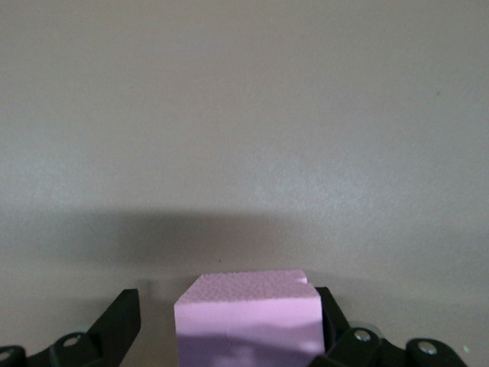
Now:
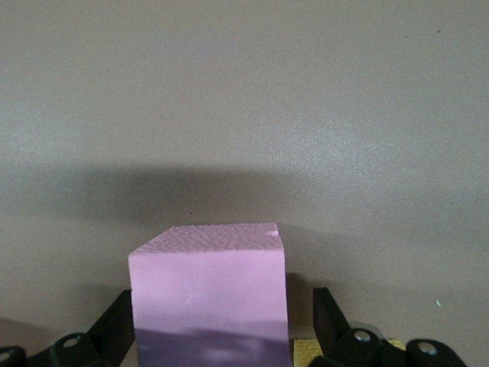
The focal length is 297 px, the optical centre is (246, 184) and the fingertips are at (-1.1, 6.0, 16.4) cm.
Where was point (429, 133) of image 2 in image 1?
[438, 182]
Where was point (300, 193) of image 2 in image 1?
[323, 240]
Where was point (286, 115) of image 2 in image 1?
[307, 168]
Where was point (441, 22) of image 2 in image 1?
[439, 85]
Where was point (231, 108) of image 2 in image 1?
[255, 162]
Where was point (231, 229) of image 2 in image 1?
[260, 277]
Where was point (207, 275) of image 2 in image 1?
[249, 323]
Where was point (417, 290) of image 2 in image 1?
[443, 335]
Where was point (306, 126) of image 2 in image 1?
[326, 178]
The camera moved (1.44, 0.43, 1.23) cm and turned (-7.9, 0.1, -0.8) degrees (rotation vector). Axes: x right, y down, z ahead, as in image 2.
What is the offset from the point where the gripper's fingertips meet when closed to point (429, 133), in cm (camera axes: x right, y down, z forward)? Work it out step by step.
Same point in image 1: (438, 182)
Lens distortion: small, but the shift is too small to rely on once the turn is undone
Depth ≈ 16.1 cm
Right of the camera = (x - centre x) × depth / focal length = (429 - 246) × 16.1 / 297 = 9.9 cm
Down from the camera = (y - centre y) × depth / focal length = (133 - 184) × 16.1 / 297 = -2.8 cm
Offset = (right, down, depth) - fingertips = (9.9, -2.8, 16.1) - (-1.1, 6.0, 16.4) = (11.0, -8.8, -0.3) cm
Would the fingertips close on that exact spot? no
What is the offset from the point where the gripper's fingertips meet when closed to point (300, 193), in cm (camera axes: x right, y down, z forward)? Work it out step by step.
Same point in image 1: (323, 240)
Lens distortion: small
Without the rotation = (323, 240) rotated by (7.9, -0.1, 0.8) degrees = (321, 199)
Parallax in x = 321 - 300 = 21 px
Pixels from centre = 321 - 246 = 75 px
Depth = (focal length × move right - pixels from centre × move ahead) / parallax = (297 × 1.44 - 75 × 1.23) / 21 = (427.68 - 92.25) / 21 = 335.43 / 21 = 16.0 cm
Right of the camera = (x - centre x) × depth / focal length = (300 - 246) × 16.0 / 297 = 2.9 cm
Down from the camera = (y - centre y) × depth / focal length = (193 - 184) × 16.0 / 297 = 0.5 cm
Offset = (right, down, depth) - fingertips = (2.9, 0.5, 16.0) - (-1.1, 6.0, 16.4) = (4.0, -5.5, -0.4) cm
Would the fingertips close on that exact spot? no
